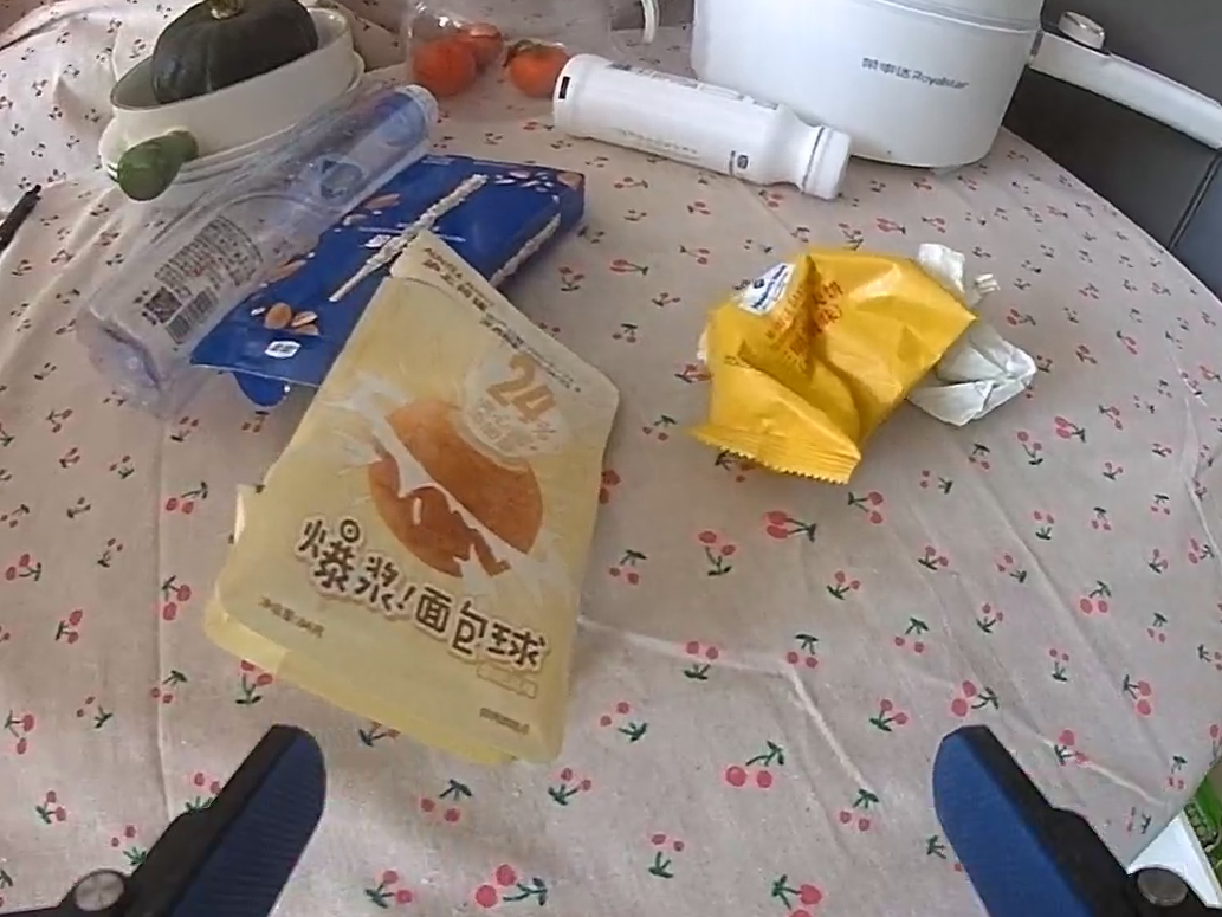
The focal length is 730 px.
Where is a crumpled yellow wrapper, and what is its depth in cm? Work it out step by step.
Location: (821, 352)
Edge pixels: (736, 293), (889, 415)
Size in the image = √((889 - 736)² + (415 - 293)²) = 196 px
True size ≈ 6.8 cm
Distance = focal length × true size / size in the image = 730 × 6.8 / 196 = 25.3 cm
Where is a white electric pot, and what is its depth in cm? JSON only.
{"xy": [859, 31], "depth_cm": 30.4}
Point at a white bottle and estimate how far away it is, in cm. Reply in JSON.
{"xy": [702, 120], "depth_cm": 33.7}
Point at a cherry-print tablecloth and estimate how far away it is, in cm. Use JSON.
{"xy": [776, 685], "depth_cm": 21.3}
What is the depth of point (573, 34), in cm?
38.9
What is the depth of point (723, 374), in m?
0.24
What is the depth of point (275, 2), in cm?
29.6
